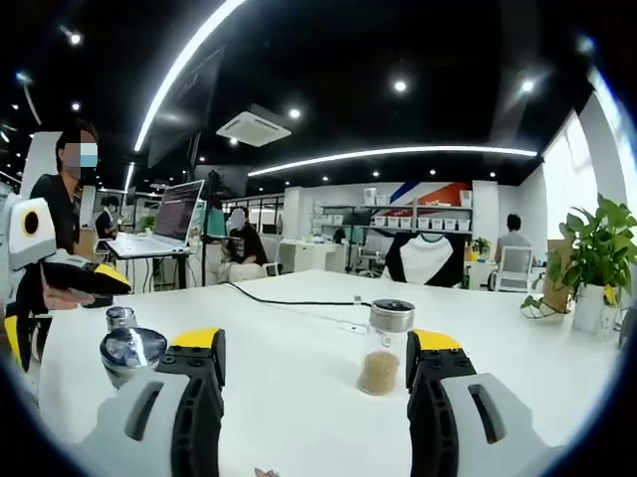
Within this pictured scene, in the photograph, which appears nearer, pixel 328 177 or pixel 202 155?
pixel 202 155

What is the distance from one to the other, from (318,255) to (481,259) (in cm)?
260.6

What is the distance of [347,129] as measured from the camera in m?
3.39

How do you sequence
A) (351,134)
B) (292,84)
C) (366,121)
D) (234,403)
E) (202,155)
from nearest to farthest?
1. (234,403)
2. (292,84)
3. (366,121)
4. (351,134)
5. (202,155)

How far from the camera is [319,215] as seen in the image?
221.20 inches

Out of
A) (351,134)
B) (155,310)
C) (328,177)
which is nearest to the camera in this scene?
(155,310)

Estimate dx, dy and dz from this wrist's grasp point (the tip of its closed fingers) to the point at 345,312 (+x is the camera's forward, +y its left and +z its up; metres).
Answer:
(0.395, -0.067, -0.140)

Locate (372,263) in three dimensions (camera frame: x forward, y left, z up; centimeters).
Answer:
(447.7, -124.9, -56.5)

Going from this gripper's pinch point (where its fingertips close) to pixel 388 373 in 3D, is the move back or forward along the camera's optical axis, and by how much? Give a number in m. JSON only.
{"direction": "forward", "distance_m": 0.079}

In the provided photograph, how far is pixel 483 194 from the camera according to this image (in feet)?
11.76

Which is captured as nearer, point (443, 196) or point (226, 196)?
point (226, 196)

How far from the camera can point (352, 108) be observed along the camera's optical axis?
2.75m

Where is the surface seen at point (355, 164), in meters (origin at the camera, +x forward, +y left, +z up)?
(5.069, -1.020, 1.885)

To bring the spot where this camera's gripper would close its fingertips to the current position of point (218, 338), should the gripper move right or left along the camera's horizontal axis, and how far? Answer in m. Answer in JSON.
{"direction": "left", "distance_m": 0.061}

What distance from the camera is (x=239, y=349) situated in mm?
298

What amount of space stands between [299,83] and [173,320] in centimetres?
291.0

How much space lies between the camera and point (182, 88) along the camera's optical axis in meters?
0.57

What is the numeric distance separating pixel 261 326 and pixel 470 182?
5349 mm

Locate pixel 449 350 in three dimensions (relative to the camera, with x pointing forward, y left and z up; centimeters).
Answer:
(7.2, -6.2, -5.2)

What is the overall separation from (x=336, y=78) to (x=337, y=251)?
311.4cm

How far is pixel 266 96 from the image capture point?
247.1cm

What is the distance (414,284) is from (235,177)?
1.82 meters

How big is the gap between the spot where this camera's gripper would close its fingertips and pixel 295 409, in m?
0.15

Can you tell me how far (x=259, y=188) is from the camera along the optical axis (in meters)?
5.56

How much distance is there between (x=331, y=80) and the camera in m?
2.14

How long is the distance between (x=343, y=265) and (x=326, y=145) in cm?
254.0

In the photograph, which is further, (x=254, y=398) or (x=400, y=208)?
(x=400, y=208)
